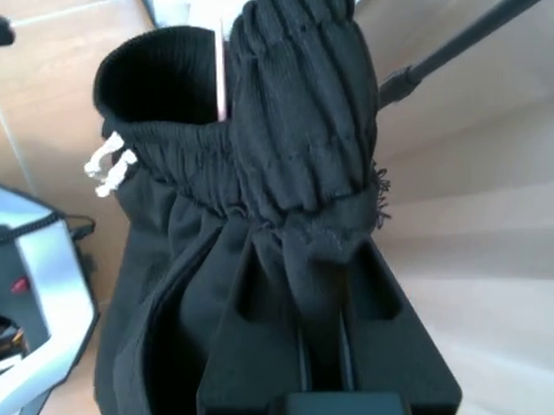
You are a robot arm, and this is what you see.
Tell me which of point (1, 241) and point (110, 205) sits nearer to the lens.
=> point (1, 241)
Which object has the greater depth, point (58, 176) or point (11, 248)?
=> point (58, 176)
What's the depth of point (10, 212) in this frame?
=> 33 in
